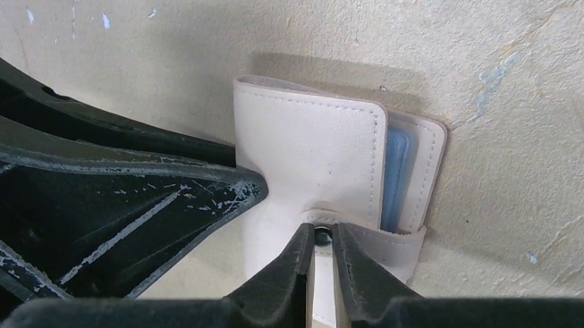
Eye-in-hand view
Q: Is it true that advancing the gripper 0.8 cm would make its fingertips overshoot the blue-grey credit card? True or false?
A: false
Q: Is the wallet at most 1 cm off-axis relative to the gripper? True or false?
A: false
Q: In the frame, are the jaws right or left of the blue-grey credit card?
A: left
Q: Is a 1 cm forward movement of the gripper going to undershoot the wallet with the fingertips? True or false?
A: true
